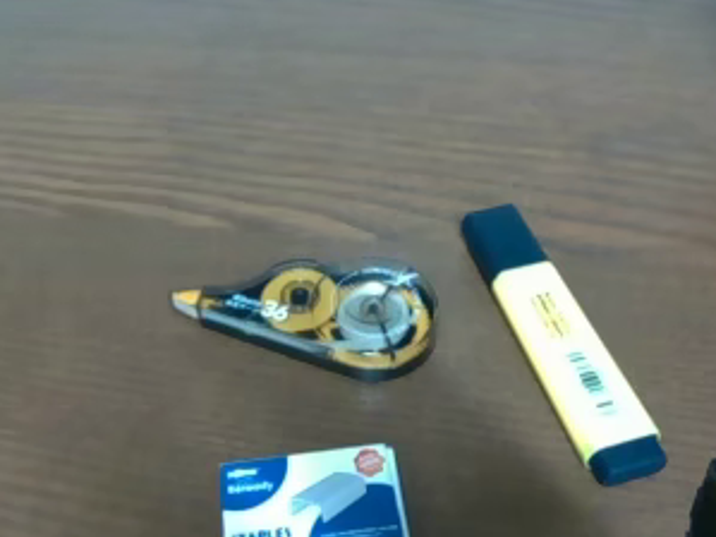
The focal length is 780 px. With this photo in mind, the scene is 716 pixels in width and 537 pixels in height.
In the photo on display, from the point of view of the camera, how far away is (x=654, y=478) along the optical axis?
25.1cm

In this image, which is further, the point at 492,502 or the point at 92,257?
the point at 92,257

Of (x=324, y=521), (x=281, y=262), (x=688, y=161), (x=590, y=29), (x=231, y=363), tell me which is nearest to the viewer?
(x=324, y=521)

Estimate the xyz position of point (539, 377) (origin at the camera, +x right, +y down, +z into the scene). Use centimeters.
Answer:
(6.1, 3.6, 26.7)

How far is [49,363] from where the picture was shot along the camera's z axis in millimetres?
281

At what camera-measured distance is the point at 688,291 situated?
304mm

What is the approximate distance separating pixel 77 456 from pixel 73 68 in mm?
244

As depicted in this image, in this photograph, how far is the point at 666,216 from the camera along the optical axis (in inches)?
13.09

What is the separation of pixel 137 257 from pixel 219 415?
0.086m

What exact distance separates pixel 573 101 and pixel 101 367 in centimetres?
25.9

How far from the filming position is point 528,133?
37.2cm

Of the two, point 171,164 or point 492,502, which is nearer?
point 492,502

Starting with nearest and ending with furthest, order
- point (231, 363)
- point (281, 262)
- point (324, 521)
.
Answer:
point (324, 521)
point (231, 363)
point (281, 262)

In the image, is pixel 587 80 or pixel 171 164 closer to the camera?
pixel 171 164

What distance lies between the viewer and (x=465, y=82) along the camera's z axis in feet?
1.325

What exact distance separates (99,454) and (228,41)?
259 millimetres

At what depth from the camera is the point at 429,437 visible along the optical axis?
261 millimetres

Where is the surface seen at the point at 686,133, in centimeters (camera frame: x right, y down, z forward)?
(15.6, -6.5, 37.3)

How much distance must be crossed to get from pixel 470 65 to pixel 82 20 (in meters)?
0.231

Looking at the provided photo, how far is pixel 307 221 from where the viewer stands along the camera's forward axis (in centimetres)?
33.2

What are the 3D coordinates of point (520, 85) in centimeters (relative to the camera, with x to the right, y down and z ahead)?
(8.4, -9.5, 40.2)

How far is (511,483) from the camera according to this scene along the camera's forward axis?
249 millimetres

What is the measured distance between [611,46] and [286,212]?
0.217m
